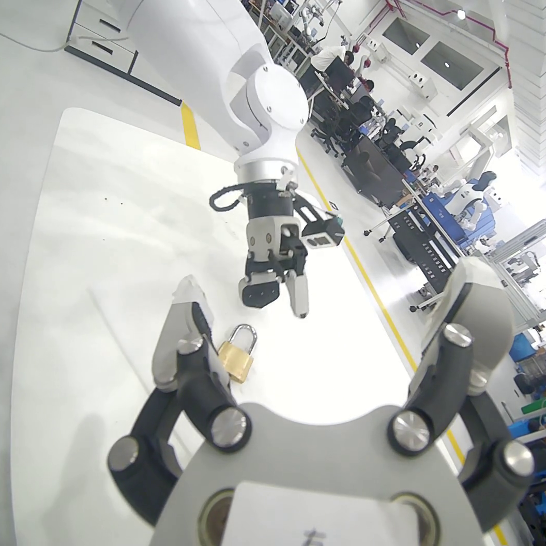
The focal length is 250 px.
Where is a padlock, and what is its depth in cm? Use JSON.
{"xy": [236, 359], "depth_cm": 30.4}
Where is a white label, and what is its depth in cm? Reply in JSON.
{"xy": [265, 514], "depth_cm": 4.3}
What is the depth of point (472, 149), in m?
5.285
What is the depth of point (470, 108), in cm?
488.8
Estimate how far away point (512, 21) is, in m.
3.287
